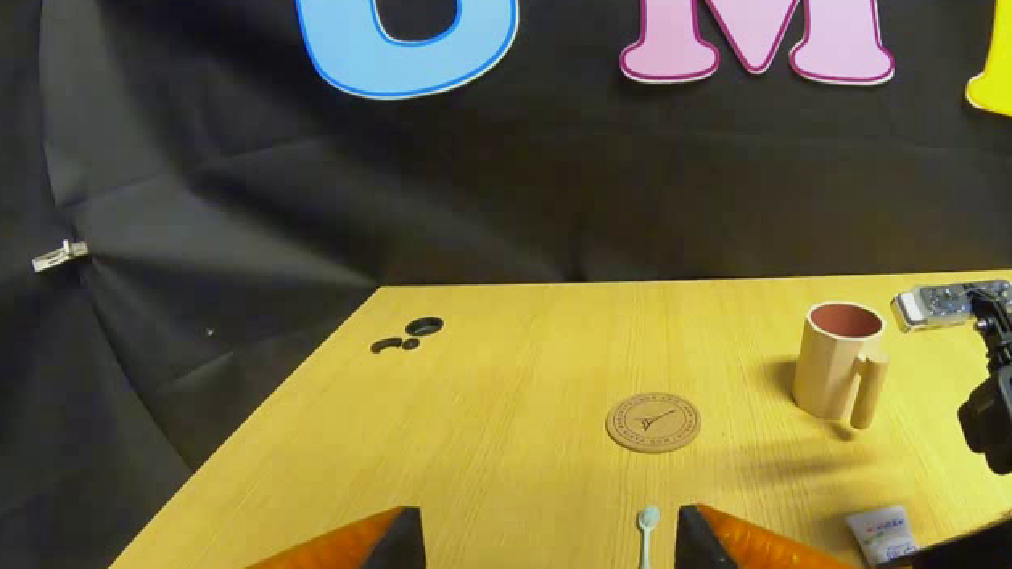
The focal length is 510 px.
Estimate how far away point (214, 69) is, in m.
0.568
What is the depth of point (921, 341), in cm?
50.7
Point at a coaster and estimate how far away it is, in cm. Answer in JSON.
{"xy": [652, 423], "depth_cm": 46.2}
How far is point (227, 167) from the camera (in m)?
0.639
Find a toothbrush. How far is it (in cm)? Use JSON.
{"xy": [652, 515], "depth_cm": 35.6}
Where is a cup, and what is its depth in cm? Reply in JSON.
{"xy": [845, 362], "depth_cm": 39.9}
